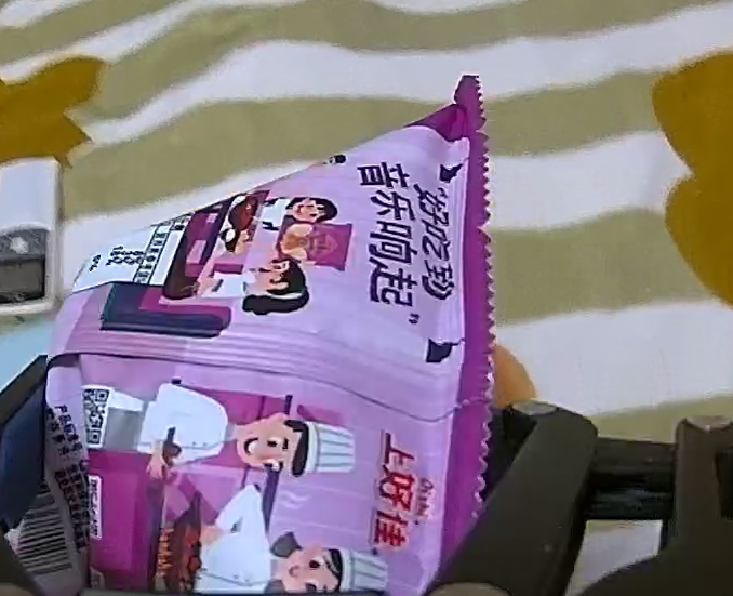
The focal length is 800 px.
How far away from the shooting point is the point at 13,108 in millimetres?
690

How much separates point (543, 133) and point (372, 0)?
0.214 metres

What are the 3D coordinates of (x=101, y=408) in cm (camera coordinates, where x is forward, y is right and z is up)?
(11.2, -3.8, -1.7)

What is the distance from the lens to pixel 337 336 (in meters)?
0.115

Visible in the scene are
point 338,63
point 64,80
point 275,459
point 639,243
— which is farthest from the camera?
point 64,80

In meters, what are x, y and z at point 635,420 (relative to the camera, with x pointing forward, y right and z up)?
(0.459, 0.161, -0.075)

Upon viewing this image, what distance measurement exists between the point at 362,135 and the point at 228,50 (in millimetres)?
155

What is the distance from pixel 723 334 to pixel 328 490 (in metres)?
0.435

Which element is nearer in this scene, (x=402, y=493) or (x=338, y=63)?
(x=402, y=493)

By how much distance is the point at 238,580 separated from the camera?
0.107 meters

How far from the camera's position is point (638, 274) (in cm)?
50.3

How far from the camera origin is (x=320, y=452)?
110 millimetres

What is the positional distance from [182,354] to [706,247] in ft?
1.542

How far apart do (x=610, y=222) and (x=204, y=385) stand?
0.458m

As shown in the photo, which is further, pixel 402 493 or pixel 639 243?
pixel 639 243

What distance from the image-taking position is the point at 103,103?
0.665 meters

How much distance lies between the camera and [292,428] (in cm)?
11.1

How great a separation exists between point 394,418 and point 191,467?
0.095ft

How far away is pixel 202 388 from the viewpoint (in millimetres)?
112

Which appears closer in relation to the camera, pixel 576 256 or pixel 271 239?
pixel 271 239

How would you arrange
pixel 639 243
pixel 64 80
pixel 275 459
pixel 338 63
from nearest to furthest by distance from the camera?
pixel 275 459
pixel 639 243
pixel 338 63
pixel 64 80

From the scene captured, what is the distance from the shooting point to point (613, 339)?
1.581ft

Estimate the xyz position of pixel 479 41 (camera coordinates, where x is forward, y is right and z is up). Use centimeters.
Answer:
(65.4, 10.0, 21.3)
